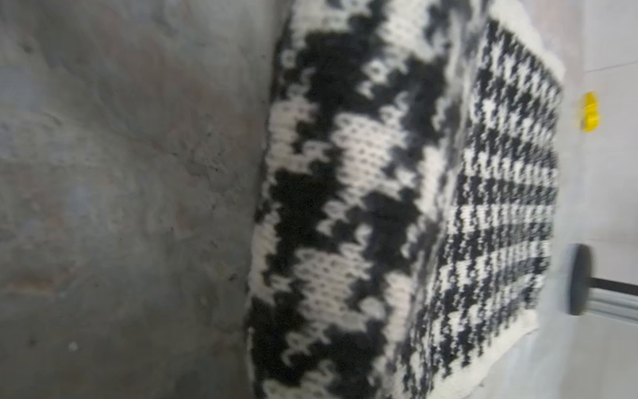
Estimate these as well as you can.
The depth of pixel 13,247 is 2.5 inches.
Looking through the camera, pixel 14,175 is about 2.5 inches away.
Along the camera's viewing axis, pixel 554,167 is 14.3 inches out.
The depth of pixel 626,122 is 19.3 inches.
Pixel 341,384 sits 2.5 inches from the camera.
